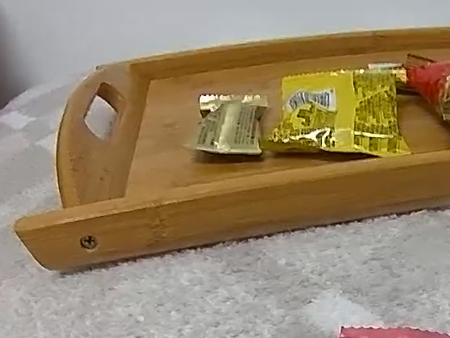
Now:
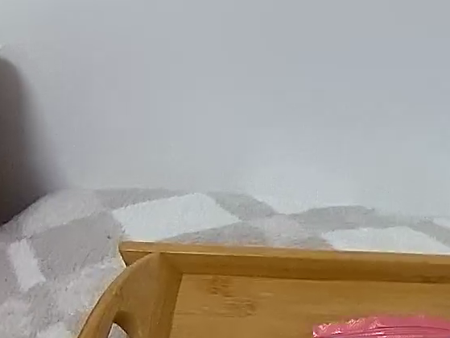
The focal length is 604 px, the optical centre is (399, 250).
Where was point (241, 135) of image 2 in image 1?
[183, 2]
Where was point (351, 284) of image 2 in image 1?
[287, 61]
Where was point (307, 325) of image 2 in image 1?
[255, 83]
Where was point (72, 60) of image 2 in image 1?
out of view
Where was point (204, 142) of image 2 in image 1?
[154, 15]
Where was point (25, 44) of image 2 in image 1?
out of view
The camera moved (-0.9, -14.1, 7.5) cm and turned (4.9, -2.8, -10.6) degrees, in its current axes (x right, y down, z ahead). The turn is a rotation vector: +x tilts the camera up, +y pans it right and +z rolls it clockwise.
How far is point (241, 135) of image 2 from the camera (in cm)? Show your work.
Same point in image 1: (183, 2)
Lens distortion: too large to triangulate
Estimated depth ≈ 52.5 cm
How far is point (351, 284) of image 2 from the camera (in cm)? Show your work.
Same point in image 1: (287, 61)
Lens distortion: too large to triangulate
Estimated depth ≈ 38.7 cm
